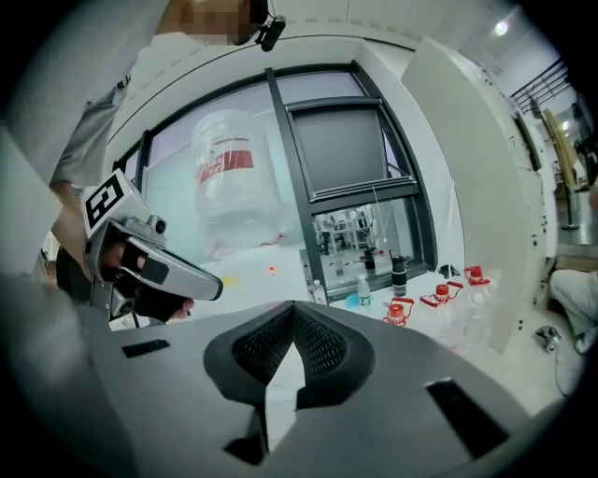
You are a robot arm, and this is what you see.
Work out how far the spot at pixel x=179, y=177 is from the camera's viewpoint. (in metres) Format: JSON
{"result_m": 1.062}
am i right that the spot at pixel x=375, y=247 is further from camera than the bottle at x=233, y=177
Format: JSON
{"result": true}
